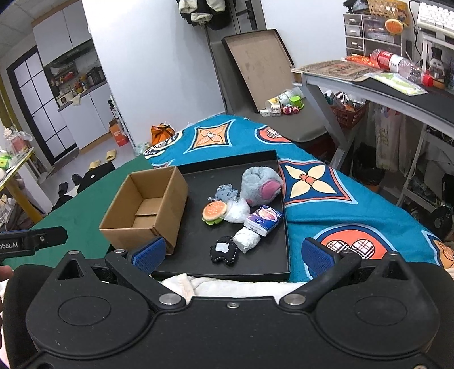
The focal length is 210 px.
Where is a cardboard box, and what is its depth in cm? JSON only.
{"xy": [147, 206], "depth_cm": 54.9}
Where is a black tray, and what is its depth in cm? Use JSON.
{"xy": [267, 262], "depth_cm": 37.4}
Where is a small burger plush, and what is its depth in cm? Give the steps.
Location: (212, 213)
Edge pixels: (208, 224), (219, 200)
Size in pixels = sqrt((219 - 208)^2 + (224 - 200)^2) = 26 px
True size ≈ 5.9 cm
Distance = focal length * true size / size in pixels = 210 * 5.9 / 26 = 47.7 cm
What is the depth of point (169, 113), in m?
1.688
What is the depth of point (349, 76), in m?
0.397
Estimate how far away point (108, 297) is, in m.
0.050
